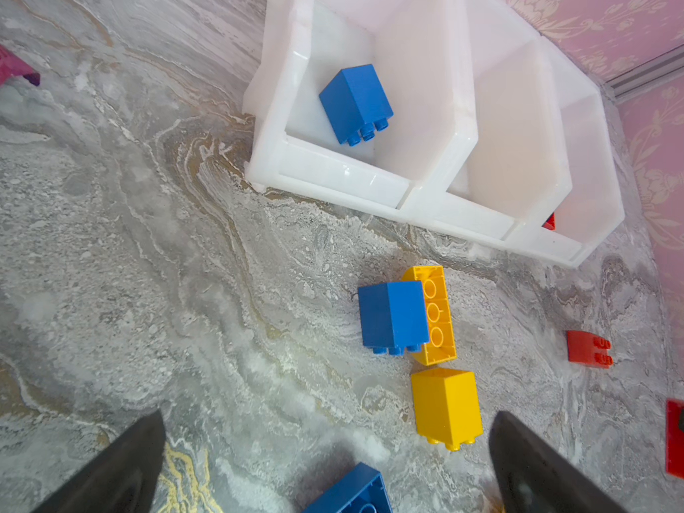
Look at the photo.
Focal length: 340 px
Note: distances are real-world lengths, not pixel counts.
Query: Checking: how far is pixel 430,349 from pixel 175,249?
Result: about 7.1 inches
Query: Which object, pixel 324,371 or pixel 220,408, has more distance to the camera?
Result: pixel 324,371
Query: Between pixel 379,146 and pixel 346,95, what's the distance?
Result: about 2.0 inches
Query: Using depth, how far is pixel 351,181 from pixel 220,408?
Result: about 5.5 inches
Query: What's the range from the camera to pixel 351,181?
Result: about 8.0 inches
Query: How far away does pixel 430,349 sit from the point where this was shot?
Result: about 9.8 inches
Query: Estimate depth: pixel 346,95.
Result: about 8.9 inches
